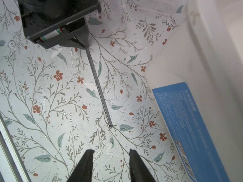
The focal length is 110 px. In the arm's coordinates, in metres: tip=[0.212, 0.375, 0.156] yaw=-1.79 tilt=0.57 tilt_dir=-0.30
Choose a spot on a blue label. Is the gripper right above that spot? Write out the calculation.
Blue label: pixel (188, 134)
Going straight down, the gripper lands at: (106, 126)
Error right in the image ~ 0.120 m
Error up in the image ~ 0.001 m
Image right, in the arm's axes = (cos(yaw), sin(yaw)) = (cos(-1.79), sin(-1.79)) = (-0.217, -0.976)
Image up, in the arm's axes = (-sin(yaw), cos(yaw)) = (0.976, -0.217)
Move = error right * image right + error up * image up = 0.120 * (-0.217, -0.976) + 0.001 * (0.976, -0.217) = (-0.025, -0.117) m
Target = tip + move = (0.212, 0.375) + (-0.025, -0.117) = (0.187, 0.258) m
Distance to move = sqrt((-0.025)**2 + (-0.117)**2) = 0.120 m
Lined up (within 0.02 m)? 0.120 >= 0.02, so no
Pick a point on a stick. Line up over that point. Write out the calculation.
Stick: pixel (98, 87)
Going straight down, the gripper lands at: (106, 126)
Error right in the image ~ -0.017 m
Error up in the image ~ 0.079 m
Image right, in the arm's axes = (cos(yaw), sin(yaw)) = (cos(-1.79), sin(-1.79)) = (-0.217, -0.976)
Image up, in the arm's axes = (-sin(yaw), cos(yaw)) = (0.976, -0.217)
Move = error right * image right + error up * image up = -0.017 * (-0.217, -0.976) + 0.079 * (0.976, -0.217) = (0.081, -0.001) m
Target = tip + move = (0.212, 0.375) + (0.081, -0.001) = (0.293, 0.374) m
Distance to move = sqrt(0.081**2 + (-0.001)**2) = 0.081 m
Lined up before moving (within 0.02 m)? 0.081 >= 0.02, so no
